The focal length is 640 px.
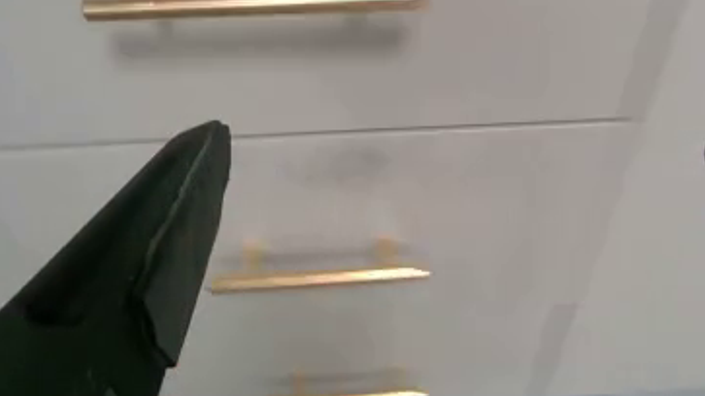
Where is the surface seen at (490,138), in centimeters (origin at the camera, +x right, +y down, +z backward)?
(8.2, -3.5, -36.7)

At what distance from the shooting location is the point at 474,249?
1.504 feet

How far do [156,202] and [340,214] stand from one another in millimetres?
322

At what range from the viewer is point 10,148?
0.36 metres

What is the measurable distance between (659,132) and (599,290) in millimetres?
188

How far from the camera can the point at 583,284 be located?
0.51 m

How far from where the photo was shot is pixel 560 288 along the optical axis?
20.07 inches

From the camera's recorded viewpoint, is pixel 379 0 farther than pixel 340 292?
No

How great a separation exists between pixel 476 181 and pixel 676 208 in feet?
0.51

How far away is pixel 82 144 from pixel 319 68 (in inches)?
5.52

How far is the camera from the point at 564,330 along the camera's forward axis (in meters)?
0.57

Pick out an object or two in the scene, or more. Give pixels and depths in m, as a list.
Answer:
- top drawer handle [265, 4]: 0.277 m

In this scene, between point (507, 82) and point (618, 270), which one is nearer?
point (507, 82)

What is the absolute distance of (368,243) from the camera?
0.45 m

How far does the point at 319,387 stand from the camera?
24.81 inches

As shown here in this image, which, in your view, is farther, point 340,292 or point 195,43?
point 340,292

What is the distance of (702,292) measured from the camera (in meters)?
0.53

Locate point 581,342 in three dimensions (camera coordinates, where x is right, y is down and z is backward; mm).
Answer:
(222, 140, -599)
